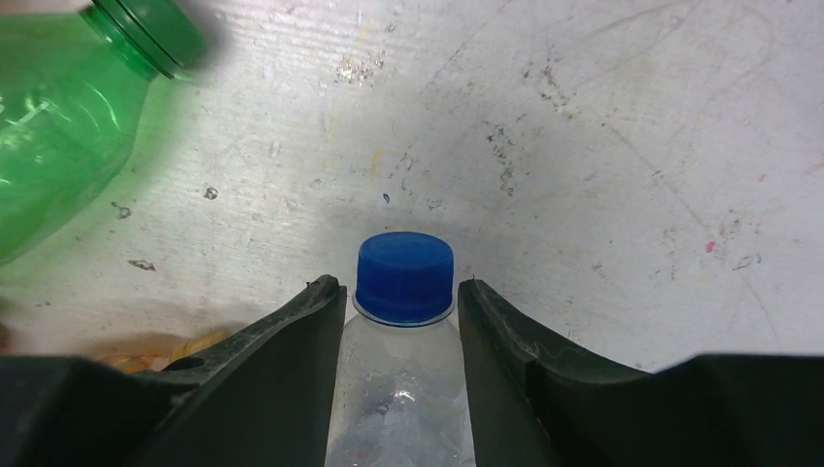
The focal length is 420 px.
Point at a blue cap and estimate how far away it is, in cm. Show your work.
Position in the image: (404, 275)
Endpoints: (357, 278), (453, 280)
Size in pixels = sqrt((453 - 357)^2 + (280 - 278)^2) = 96 px
Physical size ≈ 3.1 cm
Distance from the camera = focal length * physical size / size in pixels = 420 * 3.1 / 96 = 13.6 cm
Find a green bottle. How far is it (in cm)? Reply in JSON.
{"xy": [58, 117], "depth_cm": 12.1}
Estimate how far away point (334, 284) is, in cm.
13.3
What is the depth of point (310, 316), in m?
0.101
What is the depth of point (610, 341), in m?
0.202
